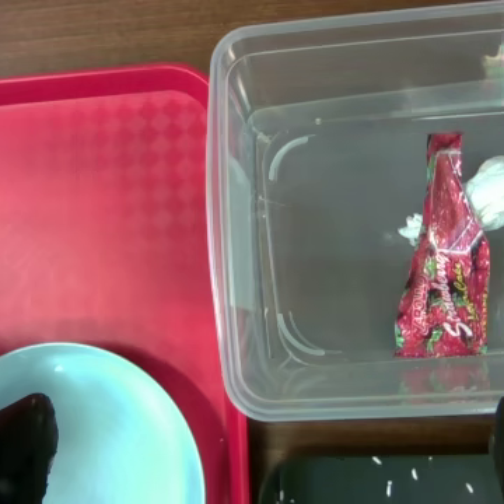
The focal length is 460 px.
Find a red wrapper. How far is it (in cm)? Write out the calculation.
Pixel: (440, 322)
Opposite edges: (440, 356), (449, 134)
Size in the image = sqrt((449 - 440)^2 + (356 - 134)^2) = 222 px
Actual size: about 13.2 cm
Distance from the camera = focal length * actual size / size in the image = 460 * 13.2 / 222 = 27.4 cm
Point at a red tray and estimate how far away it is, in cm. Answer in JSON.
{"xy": [17, 184], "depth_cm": 32.3}
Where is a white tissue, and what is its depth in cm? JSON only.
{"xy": [503, 186], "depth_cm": 26.7}
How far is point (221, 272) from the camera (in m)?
0.205
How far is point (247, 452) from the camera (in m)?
0.280
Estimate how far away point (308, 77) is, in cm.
26.4
